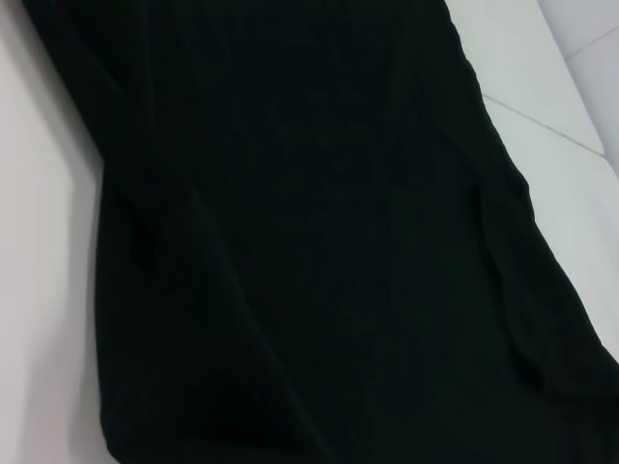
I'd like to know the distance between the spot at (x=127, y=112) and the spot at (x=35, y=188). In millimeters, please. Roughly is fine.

57

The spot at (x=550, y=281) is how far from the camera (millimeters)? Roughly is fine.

526

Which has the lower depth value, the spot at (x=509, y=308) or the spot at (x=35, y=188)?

spot at (x=35, y=188)

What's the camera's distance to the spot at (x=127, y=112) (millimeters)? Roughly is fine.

268

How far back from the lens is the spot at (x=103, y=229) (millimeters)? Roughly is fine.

240

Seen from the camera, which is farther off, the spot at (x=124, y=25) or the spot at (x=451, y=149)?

spot at (x=451, y=149)

